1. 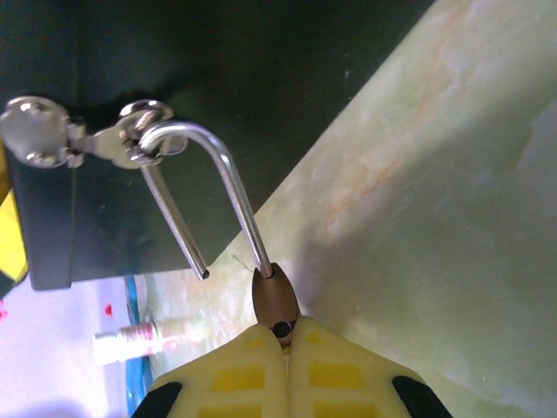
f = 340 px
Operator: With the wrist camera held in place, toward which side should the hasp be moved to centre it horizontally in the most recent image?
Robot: right
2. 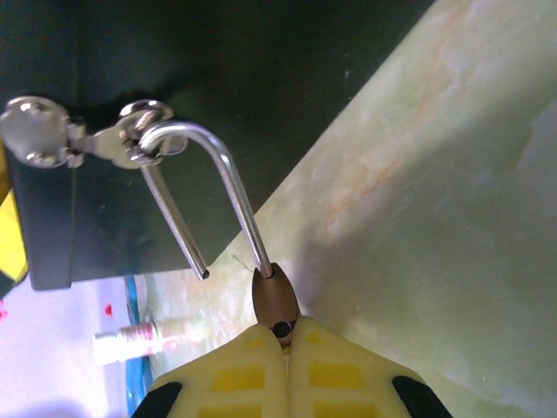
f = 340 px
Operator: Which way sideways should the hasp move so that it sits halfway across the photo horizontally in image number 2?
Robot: right
